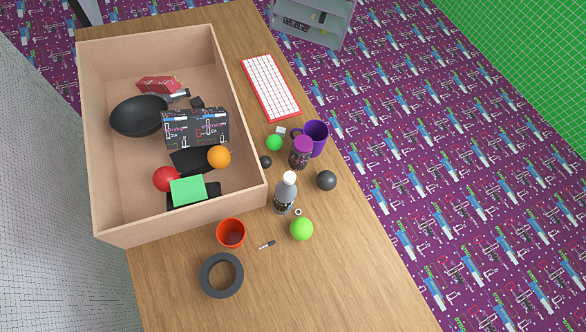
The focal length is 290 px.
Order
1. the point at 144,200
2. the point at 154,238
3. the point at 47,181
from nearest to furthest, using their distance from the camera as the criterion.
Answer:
the point at 154,238
the point at 144,200
the point at 47,181

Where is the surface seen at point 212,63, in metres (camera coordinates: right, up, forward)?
(-0.305, 0.386, 1.085)

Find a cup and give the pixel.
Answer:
[231, 232]

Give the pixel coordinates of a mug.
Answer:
[316, 133]

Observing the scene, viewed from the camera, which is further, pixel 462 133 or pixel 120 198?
pixel 462 133

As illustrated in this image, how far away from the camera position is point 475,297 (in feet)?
4.930

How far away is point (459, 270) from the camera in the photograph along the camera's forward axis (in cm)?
155.4

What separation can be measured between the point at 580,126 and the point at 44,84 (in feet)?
10.079

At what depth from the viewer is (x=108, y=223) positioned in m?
0.703

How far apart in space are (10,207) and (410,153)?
1854 millimetres

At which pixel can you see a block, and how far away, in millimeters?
(197, 102), 961 millimeters

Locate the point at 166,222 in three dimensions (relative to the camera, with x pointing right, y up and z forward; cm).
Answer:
(-31.1, -13.8, 70.3)

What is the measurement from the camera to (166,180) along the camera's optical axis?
30.02 inches

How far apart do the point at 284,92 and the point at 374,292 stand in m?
0.721

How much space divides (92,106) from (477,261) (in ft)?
6.258

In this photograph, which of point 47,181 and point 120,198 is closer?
point 120,198

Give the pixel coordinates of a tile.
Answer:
(188, 190)

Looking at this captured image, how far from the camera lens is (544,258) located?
164.5 centimetres

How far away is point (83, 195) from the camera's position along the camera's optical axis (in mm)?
1161

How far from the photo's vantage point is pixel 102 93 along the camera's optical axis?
0.935m

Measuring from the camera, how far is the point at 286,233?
0.849 meters
